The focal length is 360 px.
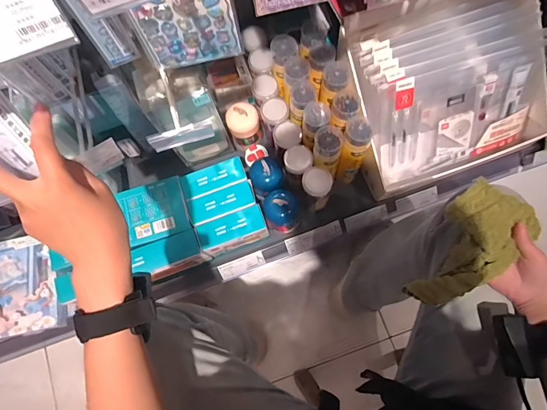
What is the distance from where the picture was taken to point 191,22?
41.3 cm

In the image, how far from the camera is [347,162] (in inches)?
27.18

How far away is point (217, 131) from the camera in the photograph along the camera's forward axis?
0.663 meters

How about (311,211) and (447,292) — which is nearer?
(447,292)

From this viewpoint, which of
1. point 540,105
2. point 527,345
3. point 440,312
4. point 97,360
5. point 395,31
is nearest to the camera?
point 97,360

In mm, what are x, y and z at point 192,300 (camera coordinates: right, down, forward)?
(-191, 227, 853)

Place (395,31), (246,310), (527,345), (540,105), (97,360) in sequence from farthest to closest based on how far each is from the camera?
(246,310), (540,105), (395,31), (527,345), (97,360)

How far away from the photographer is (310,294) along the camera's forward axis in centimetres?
88.8

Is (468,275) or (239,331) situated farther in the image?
(239,331)

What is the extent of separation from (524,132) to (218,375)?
0.740 meters

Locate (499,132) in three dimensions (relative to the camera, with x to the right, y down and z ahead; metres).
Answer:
(0.458, -0.147, 0.719)

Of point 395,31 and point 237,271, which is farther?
point 237,271

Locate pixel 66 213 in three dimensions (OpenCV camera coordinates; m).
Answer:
(-0.166, 0.007, 0.292)

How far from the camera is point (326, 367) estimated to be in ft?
2.719

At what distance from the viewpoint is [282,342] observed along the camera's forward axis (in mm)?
852

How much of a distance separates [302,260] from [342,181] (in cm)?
24.4

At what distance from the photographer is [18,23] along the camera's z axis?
17.9 centimetres

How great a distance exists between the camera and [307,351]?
0.858 metres

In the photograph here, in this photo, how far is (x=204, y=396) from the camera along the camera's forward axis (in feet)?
1.408

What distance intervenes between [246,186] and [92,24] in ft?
1.108

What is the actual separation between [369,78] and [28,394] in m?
1.094

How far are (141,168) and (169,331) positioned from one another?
44.1cm

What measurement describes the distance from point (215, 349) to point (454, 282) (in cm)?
32.0
